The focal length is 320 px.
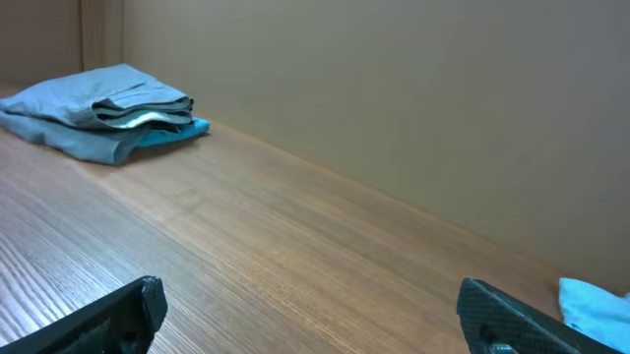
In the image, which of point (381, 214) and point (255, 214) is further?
point (381, 214)

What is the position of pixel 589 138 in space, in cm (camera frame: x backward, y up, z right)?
(-47.0, 5.7, 41.2)

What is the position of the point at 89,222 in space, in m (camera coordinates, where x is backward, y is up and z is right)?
(-0.377, -0.055, -0.265)

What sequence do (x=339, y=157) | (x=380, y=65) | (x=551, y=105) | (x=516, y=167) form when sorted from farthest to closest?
1. (x=339, y=157)
2. (x=380, y=65)
3. (x=516, y=167)
4. (x=551, y=105)

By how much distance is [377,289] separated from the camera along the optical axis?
389 millimetres

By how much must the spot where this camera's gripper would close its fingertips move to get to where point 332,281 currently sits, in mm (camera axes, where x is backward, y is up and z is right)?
(-288, -92, 25)

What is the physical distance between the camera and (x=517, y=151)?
20.43 inches

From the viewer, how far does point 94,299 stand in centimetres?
28.9

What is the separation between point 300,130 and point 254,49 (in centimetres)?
20.6

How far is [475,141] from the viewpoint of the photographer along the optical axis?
0.54 m

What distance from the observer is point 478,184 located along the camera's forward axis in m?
0.56

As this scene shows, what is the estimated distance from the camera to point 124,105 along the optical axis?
0.53 metres

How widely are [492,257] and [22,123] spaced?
79.1cm

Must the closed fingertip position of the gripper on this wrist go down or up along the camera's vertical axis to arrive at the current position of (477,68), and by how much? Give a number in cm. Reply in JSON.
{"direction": "up", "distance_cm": 21.0}

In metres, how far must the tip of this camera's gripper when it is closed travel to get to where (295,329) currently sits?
0.24

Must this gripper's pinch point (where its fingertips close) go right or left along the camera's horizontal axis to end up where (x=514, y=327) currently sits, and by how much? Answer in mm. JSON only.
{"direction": "right", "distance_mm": 46}

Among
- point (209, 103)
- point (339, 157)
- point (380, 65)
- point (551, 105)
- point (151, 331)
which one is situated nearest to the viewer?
point (151, 331)

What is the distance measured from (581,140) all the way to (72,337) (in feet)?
2.03

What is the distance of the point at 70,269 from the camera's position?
1.021 ft

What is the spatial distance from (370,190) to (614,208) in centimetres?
37.9

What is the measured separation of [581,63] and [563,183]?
18.0cm

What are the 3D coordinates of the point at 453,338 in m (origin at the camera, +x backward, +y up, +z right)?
(-0.346, -0.177, 0.154)

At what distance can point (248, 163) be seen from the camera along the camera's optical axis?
24.82 inches

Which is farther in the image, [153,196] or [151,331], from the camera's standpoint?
[153,196]

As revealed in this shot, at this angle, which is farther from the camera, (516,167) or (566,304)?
(516,167)

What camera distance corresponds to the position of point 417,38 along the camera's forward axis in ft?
1.78

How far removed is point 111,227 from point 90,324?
1.209 ft
